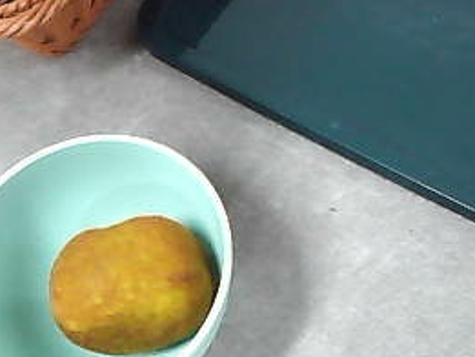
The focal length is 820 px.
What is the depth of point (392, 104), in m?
0.377
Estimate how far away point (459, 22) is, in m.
0.385
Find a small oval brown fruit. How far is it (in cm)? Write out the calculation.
Pixel: (130, 285)
Edges: (52, 309), (212, 266)
Span in the image = √((212 − 52)² + (309 − 266)²) = 166 px
True span ≈ 6.9 cm
Distance = focal length × true span / span in the image = 820 × 6.9 / 166 = 34.1 cm
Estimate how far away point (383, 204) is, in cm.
36.3
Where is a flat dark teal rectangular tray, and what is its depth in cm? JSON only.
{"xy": [452, 48], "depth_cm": 38.1}
